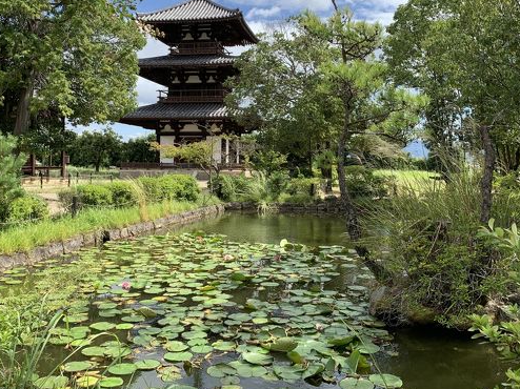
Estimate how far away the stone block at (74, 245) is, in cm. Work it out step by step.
Endpoints: (63, 249), (83, 239)
True size ~ 36.2 cm
Size in pixels = sqrt((83 - 63)**2 + (249 - 239)**2) = 22 px
Focal length ~ 450 px
Distance = focal length * true size / size in pixels = 450 * 36.2 / 22 = 740.5 cm
